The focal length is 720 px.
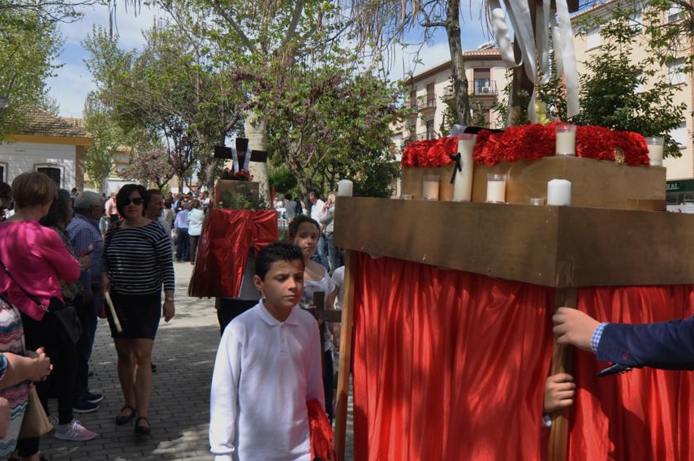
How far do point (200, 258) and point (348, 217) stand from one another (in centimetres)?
294

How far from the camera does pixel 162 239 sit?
5.96m

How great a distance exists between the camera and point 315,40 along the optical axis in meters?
14.7

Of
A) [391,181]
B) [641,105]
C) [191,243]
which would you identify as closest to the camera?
[641,105]

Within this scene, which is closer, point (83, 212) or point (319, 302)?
point (319, 302)

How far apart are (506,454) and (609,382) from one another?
437 mm

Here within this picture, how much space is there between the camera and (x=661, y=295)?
2606 millimetres

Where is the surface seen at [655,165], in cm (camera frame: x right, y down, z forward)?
(122, -26, 281)

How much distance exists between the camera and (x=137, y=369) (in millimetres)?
5809

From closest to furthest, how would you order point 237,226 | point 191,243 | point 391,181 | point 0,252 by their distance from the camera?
1. point 0,252
2. point 237,226
3. point 191,243
4. point 391,181

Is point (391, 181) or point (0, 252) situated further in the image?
point (391, 181)

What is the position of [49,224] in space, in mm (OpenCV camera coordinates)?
(-2310, -51, 5641)

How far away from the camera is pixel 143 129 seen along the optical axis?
42186 millimetres

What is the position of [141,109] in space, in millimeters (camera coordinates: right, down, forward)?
(-10521, -6238, 36823)

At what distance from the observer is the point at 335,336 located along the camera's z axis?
6268 mm

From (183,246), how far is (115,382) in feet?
42.7

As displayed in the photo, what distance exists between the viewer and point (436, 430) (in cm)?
301

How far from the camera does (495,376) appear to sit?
2619mm

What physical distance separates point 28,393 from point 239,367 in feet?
3.12

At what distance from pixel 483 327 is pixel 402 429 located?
796mm

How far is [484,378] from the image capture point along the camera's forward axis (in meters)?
2.66

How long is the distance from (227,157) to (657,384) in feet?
26.6

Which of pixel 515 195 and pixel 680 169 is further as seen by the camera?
pixel 680 169
